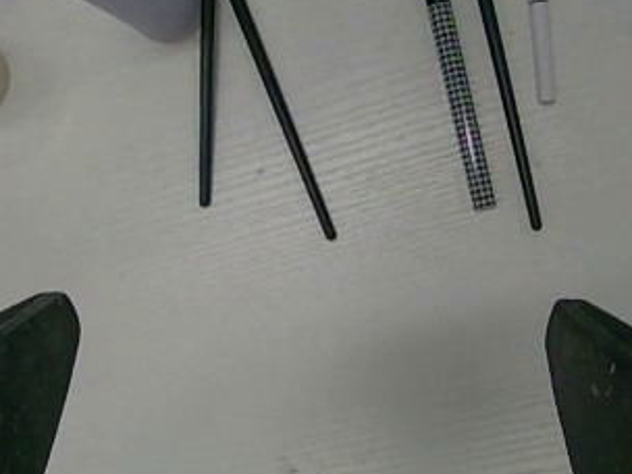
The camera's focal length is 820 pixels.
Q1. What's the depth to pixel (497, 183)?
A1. about 13 inches

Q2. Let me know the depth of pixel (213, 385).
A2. about 13 inches

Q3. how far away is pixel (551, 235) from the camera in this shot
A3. about 12 inches

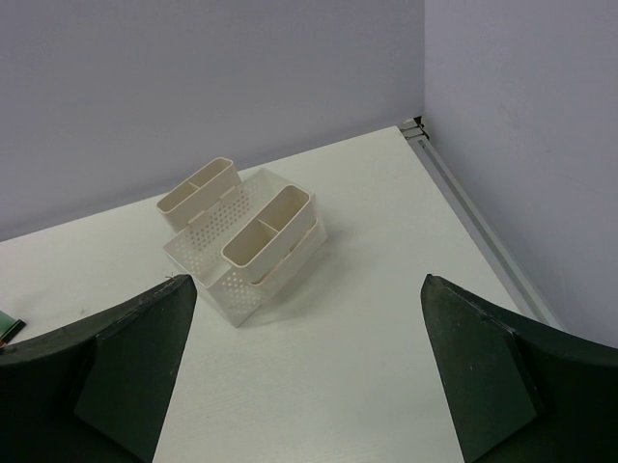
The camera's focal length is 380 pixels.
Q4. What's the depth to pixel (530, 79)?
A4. about 17 inches

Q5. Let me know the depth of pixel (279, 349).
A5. about 19 inches

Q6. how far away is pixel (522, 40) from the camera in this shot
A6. about 17 inches

